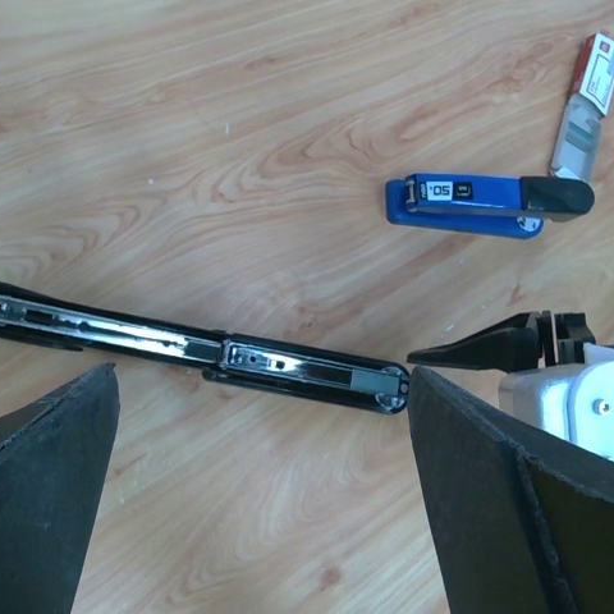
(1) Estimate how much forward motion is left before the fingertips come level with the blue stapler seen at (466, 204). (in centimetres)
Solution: 22.1 cm
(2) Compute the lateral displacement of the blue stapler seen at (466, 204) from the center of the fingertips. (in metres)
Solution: right: 0.139 m
